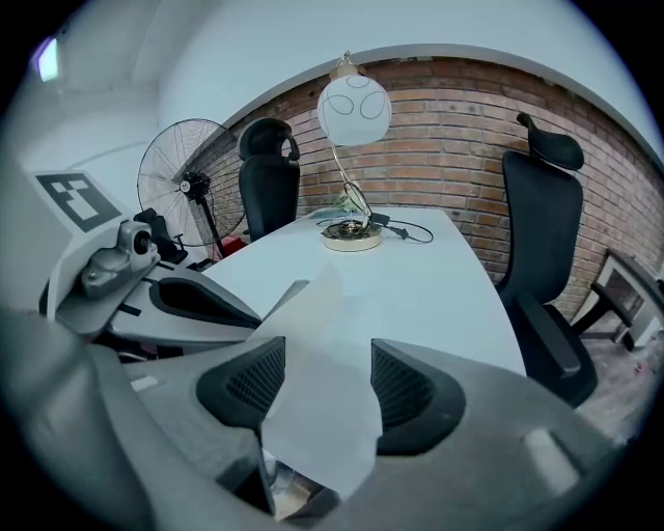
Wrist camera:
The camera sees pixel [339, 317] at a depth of 191 mm.
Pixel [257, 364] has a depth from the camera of 63 mm.
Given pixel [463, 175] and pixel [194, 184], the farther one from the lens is pixel [194, 184].
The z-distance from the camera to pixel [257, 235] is 527 mm.
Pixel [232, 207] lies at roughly 1305 mm from the camera.
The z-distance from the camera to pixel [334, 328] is 178 mm.
